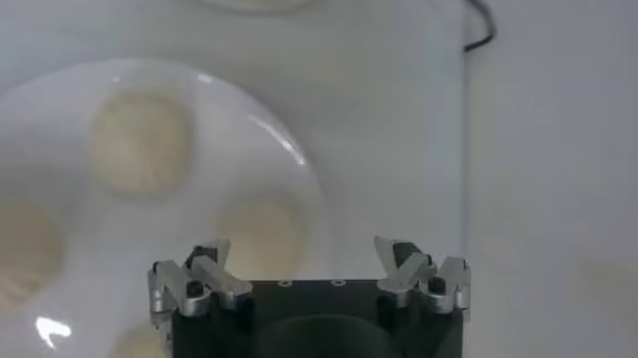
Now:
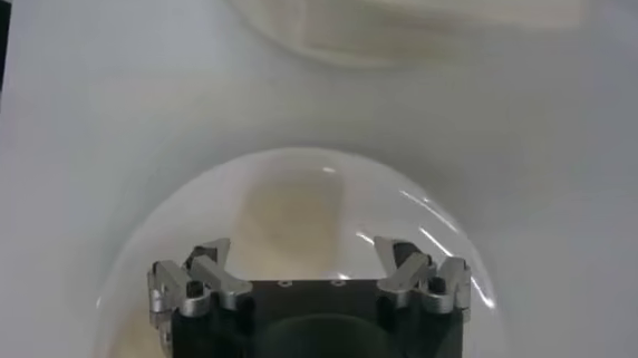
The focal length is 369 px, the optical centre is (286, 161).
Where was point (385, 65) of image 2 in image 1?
[244, 9]
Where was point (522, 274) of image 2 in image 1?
[348, 195]
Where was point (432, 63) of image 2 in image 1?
[284, 14]
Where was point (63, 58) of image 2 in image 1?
out of view
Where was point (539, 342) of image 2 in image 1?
[359, 251]
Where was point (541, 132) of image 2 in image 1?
[367, 83]
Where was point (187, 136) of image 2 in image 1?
[45, 41]
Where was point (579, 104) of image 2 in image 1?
[395, 66]
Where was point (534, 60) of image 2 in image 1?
[364, 27]
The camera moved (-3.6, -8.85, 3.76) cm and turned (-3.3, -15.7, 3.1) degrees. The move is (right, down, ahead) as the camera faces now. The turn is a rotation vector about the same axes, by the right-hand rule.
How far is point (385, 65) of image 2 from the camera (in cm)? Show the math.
In image 1: (244, 9)
Lens distortion: small
With the camera's turn undone = (244, 9) rotated by (3.3, 15.7, -3.1) degrees = (337, -17)
Shift in y = -17 − 65 = -82 px
Pixels from centre = -17 − 161 = -178 px
Depth = (focal length × move down − pixels from centre × move ahead) ÷ shift = (369 × (-8.85) − (-178) × 3.76) ÷ (-82) = (-3265.65 − (-669.28)) ÷ (-82) = -2596.37 ÷ (-82) = 31.7 cm
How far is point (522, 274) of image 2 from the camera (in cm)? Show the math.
In image 1: (348, 195)
Lens distortion: small
With the camera's turn undone = (348, 195) rotated by (3.3, 15.7, -3.1) degrees = (461, 169)
Shift in y = 169 − 274 = -105 px
Pixels from centre = 169 − 161 = 8 px
Depth = (focal length × move down − pixels from centre × move ahead) ÷ shift = (369 × (-8.85) − 8 × 3.76) ÷ (-105) = (-3265.65 − 30.08) ÷ (-105) = -3295.73 ÷ (-105) = 31.4 cm
